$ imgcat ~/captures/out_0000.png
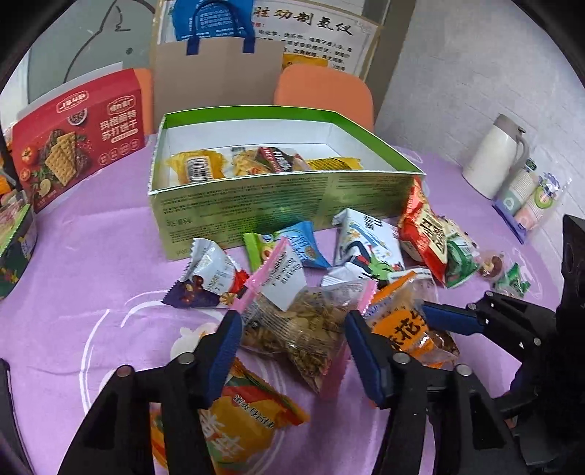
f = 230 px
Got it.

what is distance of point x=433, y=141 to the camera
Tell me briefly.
It's roughly 68.6 cm from the lens.
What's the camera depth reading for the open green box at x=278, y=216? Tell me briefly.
Looks like 18.1 cm.
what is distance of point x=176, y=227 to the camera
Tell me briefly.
The depth is 14.3 cm.
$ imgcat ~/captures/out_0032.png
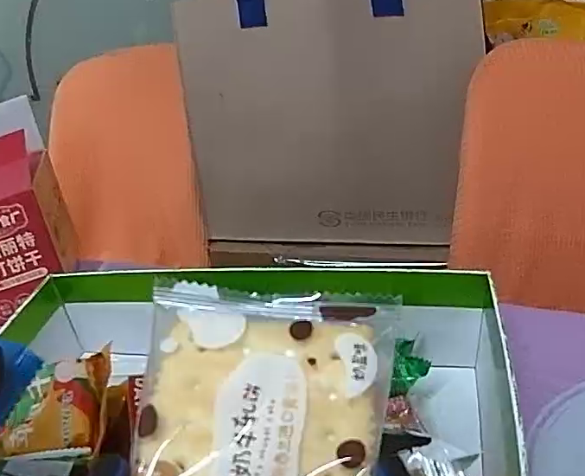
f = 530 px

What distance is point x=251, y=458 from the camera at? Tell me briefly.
Somewhere near 10.8 cm.
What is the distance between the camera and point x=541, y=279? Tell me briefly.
About 55.5 cm from the camera.
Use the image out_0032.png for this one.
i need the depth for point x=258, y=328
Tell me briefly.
I'd say 12.7 cm.
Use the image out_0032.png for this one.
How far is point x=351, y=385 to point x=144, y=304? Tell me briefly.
They're about 23.4 cm apart.
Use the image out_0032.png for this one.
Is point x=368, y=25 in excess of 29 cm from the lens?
yes
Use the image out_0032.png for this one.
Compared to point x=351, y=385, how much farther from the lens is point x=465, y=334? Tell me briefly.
Around 17.1 cm, I think.
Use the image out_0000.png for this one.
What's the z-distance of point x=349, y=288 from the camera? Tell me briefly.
13.1 cm.
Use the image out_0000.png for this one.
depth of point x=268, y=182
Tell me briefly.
The depth is 14.9 cm.
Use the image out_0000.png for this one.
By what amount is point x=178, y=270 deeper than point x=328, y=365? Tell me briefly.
Point x=178, y=270 sits 5.1 cm further back.
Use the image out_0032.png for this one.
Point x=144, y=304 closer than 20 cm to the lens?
no
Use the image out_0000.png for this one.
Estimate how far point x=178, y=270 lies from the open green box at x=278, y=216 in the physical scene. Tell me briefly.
9.3 cm or so.
